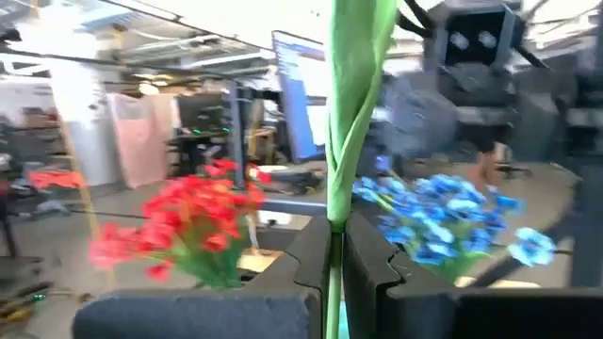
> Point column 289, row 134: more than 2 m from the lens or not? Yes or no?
No
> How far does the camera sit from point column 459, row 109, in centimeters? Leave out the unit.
21.9
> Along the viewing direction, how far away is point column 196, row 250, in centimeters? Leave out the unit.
42.1
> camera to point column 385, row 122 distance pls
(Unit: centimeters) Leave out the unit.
22.3
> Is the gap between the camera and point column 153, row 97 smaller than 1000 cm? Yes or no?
Yes
